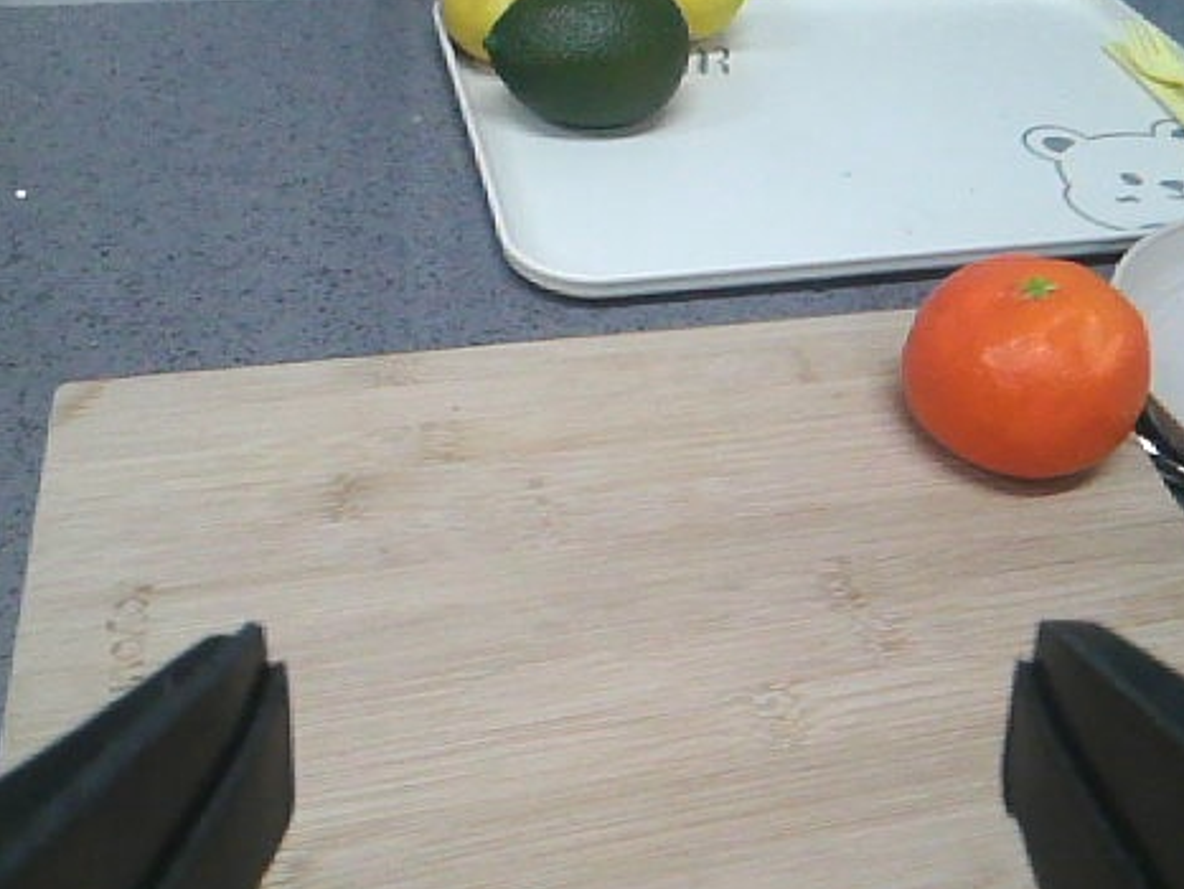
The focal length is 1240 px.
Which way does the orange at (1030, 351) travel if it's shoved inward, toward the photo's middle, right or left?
Left
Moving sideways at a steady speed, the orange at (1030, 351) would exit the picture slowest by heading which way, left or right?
Left
